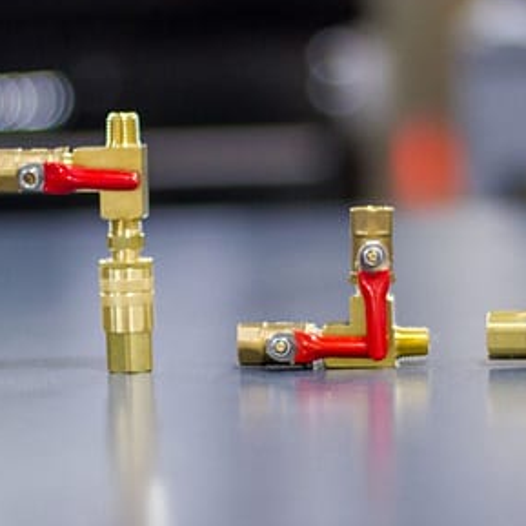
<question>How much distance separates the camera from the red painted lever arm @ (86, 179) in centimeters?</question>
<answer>105.5 centimetres</answer>
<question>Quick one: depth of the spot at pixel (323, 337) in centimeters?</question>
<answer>106.9 centimetres</answer>
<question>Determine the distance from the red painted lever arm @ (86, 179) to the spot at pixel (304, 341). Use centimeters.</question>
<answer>12.2 centimetres</answer>
